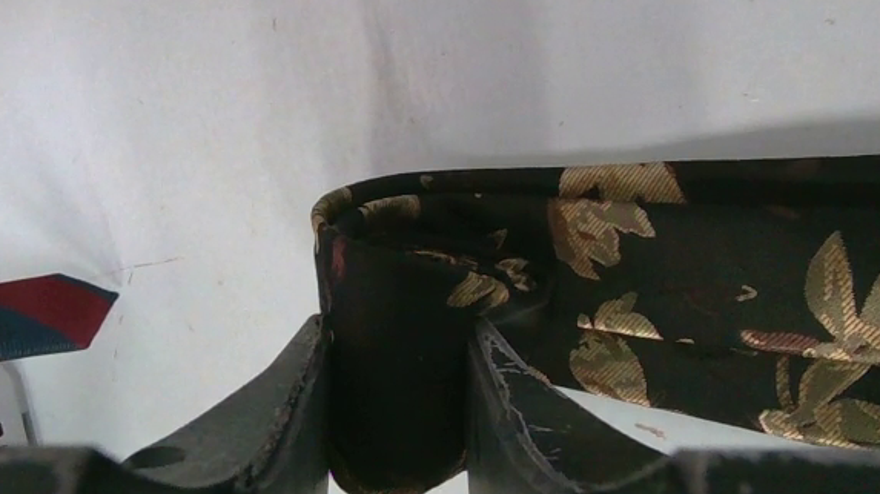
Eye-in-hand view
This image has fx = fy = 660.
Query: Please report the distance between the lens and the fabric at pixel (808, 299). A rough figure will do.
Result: 134 mm
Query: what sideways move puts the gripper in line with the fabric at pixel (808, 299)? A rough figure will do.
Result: 83 mm to the right
